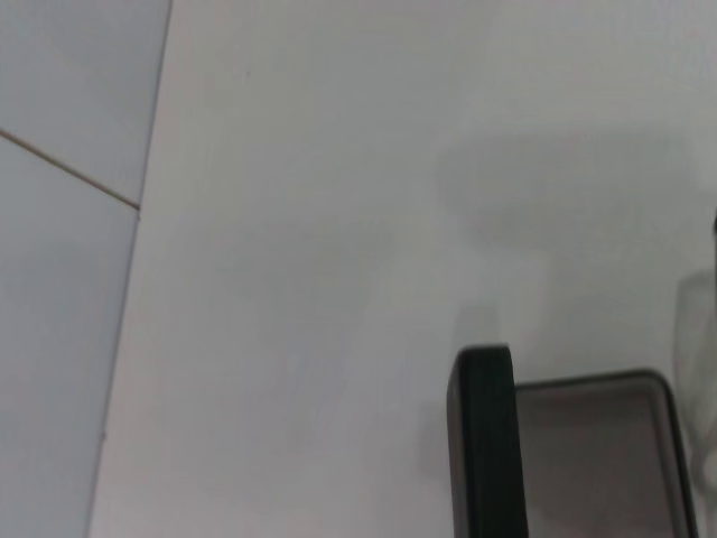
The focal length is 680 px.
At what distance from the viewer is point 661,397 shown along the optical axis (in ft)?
0.797

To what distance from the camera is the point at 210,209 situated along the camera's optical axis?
15.74 inches

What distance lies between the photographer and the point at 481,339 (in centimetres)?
29.2

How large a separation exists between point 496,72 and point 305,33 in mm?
132

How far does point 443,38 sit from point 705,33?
122mm

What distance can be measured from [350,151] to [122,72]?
16.6 centimetres

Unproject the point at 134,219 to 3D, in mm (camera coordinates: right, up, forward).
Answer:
(-132, 32, 420)

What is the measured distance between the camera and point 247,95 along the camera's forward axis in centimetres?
41.5

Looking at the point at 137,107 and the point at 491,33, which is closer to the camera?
the point at 491,33

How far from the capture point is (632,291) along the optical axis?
10.49 inches

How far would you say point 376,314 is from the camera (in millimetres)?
321

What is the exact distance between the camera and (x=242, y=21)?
438 mm

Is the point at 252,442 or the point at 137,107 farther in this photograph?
the point at 137,107

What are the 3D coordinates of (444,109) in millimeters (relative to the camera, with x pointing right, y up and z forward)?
(46, 80, 337)

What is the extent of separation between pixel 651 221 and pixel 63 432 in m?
0.300

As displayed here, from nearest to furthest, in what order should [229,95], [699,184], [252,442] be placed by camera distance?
1. [699,184]
2. [252,442]
3. [229,95]

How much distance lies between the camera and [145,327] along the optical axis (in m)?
0.394

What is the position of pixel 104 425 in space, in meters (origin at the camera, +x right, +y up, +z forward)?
(-0.137, -0.086, 0.384)

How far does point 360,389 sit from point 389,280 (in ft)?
0.173

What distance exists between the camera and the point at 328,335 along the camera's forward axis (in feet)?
1.085

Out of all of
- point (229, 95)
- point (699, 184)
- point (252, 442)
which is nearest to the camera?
point (699, 184)

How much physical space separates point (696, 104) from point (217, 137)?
0.856 feet
